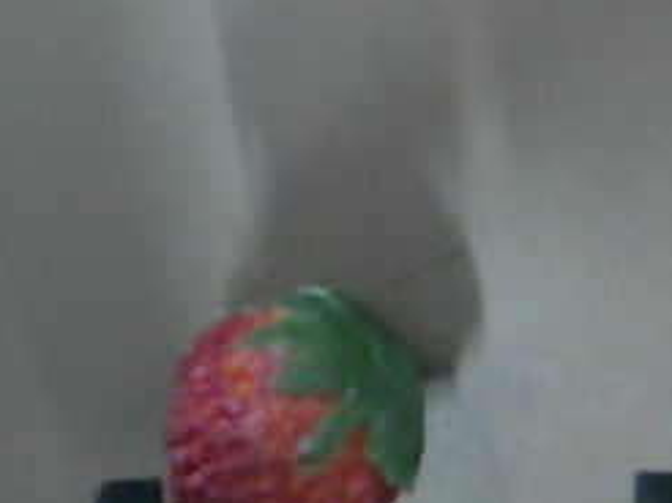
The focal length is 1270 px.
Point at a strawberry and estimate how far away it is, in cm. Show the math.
Location: (293, 430)
Edge pixels: (167, 439), (421, 431)
Span in the image = √((421 − 167)² + (439 − 431)²) = 254 px
Actual span ≈ 3.1 cm
Distance = focal length × actual span / span in the image = 1270 × 3.1 / 254 = 15.5 cm
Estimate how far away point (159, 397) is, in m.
0.176
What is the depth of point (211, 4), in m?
0.155
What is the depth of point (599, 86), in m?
0.148
